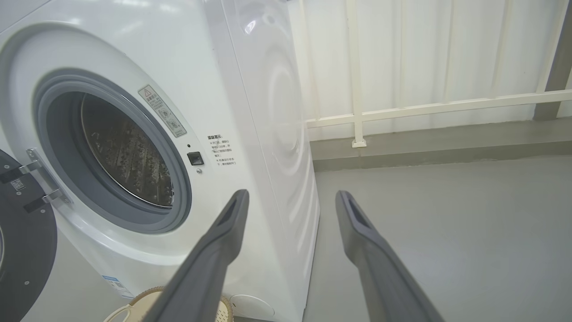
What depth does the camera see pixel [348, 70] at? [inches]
It's roughly 41.8 inches from the lens.
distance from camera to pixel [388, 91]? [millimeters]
Depth: 1072 millimeters.
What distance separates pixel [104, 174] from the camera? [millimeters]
That's 533 millimeters.
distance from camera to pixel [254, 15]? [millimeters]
Approximately 343 millimeters.
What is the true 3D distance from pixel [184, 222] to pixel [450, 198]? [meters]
It comes to 0.906 meters.
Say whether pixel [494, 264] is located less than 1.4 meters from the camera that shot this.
yes
